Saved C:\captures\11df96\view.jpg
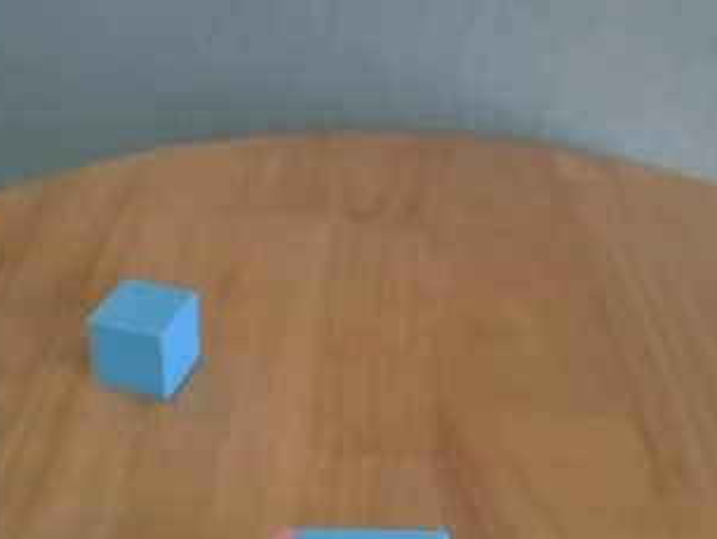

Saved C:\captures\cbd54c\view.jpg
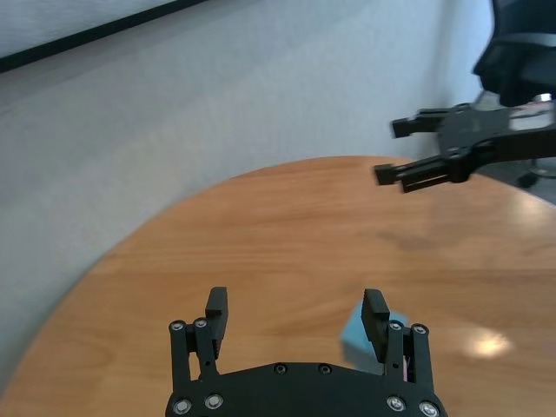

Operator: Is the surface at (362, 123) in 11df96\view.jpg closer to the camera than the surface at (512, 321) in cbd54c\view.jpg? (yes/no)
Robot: no
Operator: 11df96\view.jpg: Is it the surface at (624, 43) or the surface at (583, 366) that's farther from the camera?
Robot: the surface at (624, 43)
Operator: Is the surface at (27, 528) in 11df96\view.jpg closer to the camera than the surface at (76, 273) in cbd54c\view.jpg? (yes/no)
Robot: yes
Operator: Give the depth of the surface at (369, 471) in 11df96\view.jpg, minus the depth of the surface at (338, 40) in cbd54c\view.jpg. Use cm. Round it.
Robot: -45 cm
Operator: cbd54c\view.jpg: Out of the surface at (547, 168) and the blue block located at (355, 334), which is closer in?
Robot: the blue block located at (355, 334)
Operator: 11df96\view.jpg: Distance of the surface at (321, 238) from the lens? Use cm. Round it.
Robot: 45 cm
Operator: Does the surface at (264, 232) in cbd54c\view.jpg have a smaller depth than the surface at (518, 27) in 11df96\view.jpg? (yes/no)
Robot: yes
